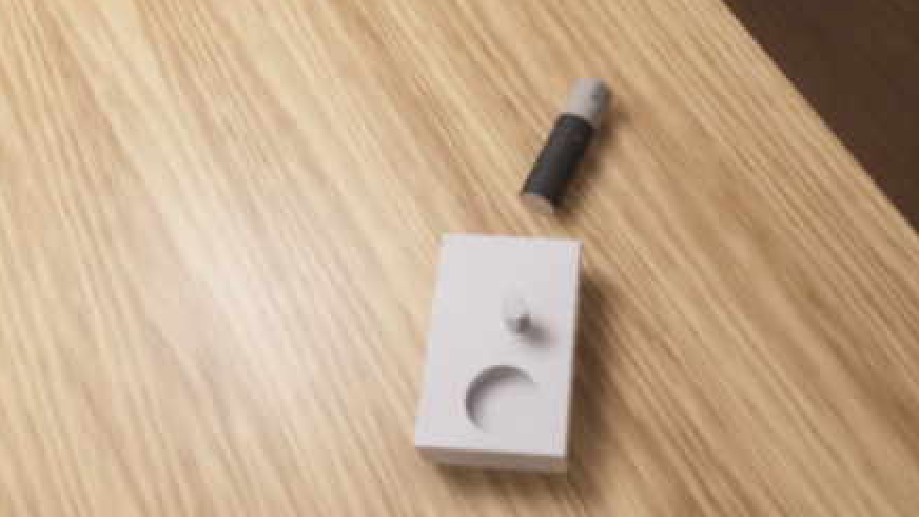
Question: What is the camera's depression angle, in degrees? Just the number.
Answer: 63

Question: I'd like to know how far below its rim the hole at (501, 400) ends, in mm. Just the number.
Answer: 8

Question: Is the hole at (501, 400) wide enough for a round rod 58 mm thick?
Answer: Nope.

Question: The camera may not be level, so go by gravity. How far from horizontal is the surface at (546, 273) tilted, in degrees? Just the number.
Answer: 0

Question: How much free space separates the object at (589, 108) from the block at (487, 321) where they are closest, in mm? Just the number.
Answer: 22

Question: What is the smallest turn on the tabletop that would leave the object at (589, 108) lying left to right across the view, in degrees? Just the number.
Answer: 64

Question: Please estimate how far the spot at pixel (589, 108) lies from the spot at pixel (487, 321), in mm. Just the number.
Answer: 113

